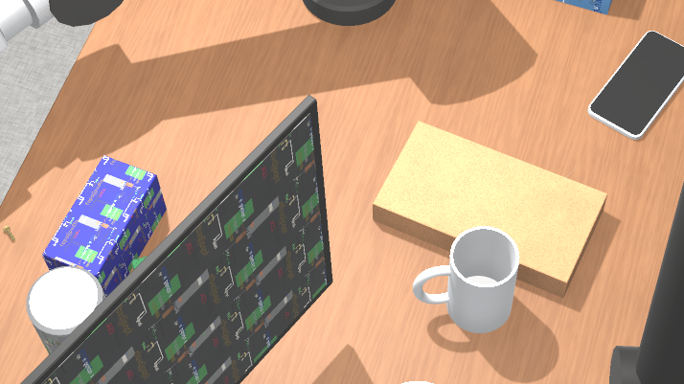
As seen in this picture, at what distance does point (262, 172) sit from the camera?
1061 mm

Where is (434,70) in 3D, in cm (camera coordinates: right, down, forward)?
(10.6, -14.0, 156.0)

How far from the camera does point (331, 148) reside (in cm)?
151.0

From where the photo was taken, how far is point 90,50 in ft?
5.221

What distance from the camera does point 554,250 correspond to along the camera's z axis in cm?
139.4

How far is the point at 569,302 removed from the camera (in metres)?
1.404

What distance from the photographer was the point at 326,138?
151.7cm

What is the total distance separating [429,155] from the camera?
1.458 metres

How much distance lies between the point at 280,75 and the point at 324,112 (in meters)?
0.074

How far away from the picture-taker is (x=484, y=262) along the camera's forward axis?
1392 mm

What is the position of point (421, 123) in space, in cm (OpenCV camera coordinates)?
(8.7, -7.5, 147.9)

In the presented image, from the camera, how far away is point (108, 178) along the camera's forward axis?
141.4 cm

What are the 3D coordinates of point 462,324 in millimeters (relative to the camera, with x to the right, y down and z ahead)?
(123, 135, 1384)
